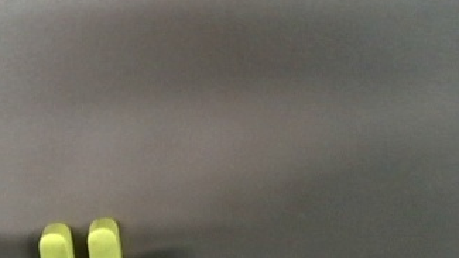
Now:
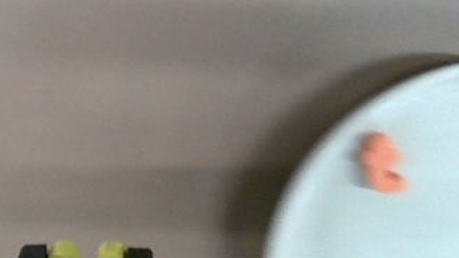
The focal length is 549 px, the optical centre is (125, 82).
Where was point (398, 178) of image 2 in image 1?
out of view
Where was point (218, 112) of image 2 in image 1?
out of view
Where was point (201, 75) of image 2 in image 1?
out of view
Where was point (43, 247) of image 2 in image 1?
on the gripper
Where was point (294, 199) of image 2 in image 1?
out of view
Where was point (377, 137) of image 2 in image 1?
out of view
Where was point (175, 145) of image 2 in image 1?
out of view
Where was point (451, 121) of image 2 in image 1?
out of view
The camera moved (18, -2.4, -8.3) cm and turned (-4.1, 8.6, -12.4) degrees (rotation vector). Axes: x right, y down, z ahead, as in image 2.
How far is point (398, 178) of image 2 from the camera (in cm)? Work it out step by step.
In image 1: out of view, so can't triangulate
Depth by eye ≈ 26.8 cm
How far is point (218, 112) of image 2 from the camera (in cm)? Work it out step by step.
In image 1: out of view, so can't triangulate
Depth by eye ≈ 25.8 cm
